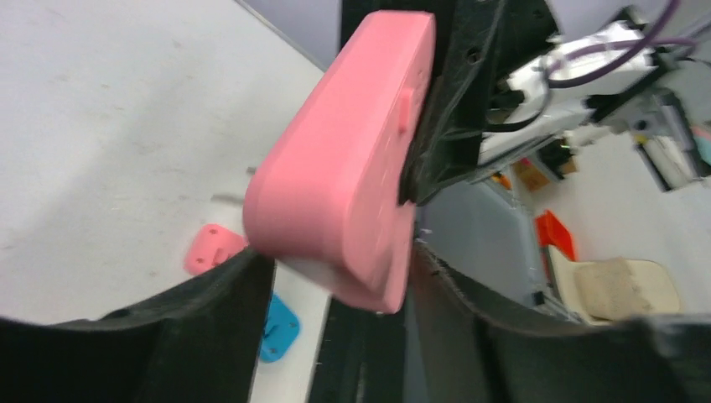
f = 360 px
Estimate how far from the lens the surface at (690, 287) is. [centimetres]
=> 128.9 cm
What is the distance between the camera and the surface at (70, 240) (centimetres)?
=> 31.4 cm
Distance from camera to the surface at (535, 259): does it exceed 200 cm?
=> No
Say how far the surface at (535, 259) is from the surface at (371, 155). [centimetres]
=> 93.1 cm
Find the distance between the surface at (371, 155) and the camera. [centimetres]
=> 10.9 cm
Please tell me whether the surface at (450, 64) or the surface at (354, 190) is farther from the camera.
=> The surface at (450, 64)
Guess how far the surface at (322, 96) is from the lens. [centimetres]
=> 12.8 cm
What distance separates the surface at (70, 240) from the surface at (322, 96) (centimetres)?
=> 30.9 cm
